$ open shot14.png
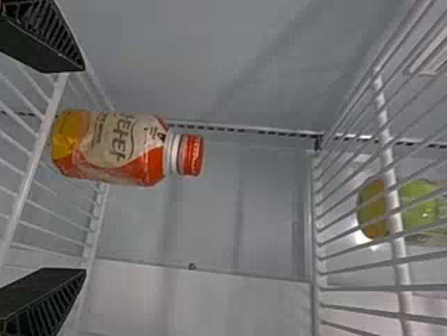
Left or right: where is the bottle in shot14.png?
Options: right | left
left
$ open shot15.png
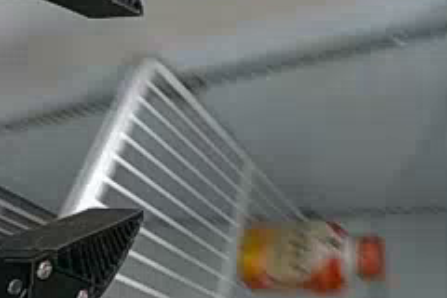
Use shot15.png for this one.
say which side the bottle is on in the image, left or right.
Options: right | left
right
